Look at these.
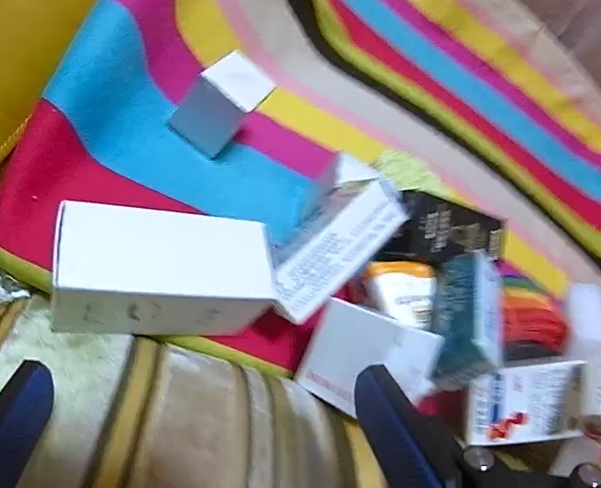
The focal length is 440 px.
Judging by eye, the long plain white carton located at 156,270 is 14.3 cm from the camera.
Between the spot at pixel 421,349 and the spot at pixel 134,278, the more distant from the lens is the spot at pixel 421,349.
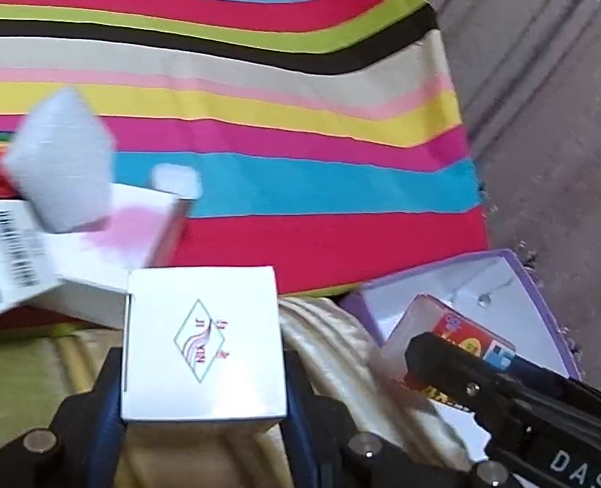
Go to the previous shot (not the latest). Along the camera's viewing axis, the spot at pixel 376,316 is 17.3 cm out.
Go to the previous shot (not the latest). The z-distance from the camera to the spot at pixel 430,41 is 54.3 cm.
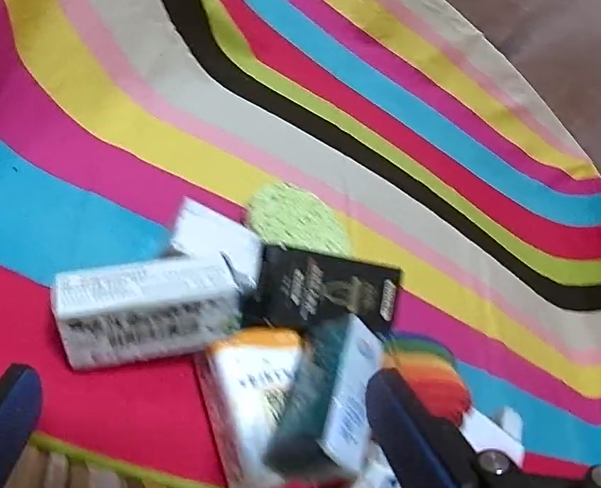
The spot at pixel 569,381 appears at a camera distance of 47.4 cm.
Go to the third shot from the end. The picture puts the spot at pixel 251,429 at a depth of 13.7 cm.
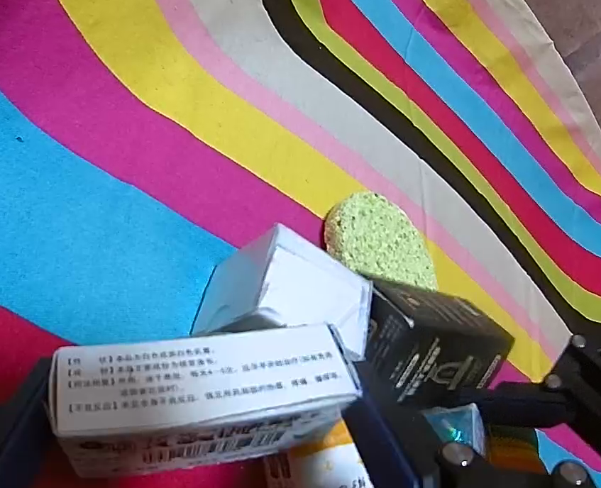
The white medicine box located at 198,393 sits 9.3 cm from the camera.
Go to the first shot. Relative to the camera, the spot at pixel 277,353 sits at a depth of 19.6 cm.
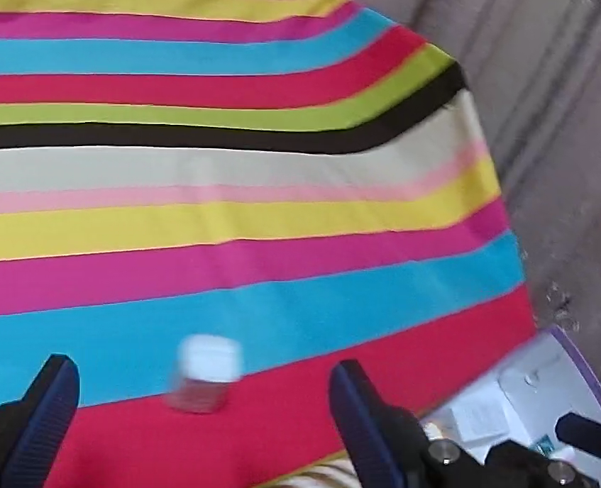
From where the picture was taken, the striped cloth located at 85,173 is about 31.1 cm away.
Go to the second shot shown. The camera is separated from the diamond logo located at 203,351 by 9.9 cm.
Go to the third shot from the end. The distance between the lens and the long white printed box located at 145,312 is 15.3 cm.
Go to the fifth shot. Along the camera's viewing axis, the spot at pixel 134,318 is 24.2 cm out.
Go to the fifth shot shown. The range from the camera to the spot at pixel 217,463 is 20.1 cm.
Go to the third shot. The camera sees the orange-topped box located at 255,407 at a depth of 17.5 cm.
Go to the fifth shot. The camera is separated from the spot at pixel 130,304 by 24.7 cm.
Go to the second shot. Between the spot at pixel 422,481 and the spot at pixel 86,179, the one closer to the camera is the spot at pixel 422,481.
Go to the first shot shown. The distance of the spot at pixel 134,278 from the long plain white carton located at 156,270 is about 0.9 cm.
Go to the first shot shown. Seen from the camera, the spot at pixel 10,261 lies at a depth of 15.3 cm.
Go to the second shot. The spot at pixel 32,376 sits 13.1 cm from the camera.
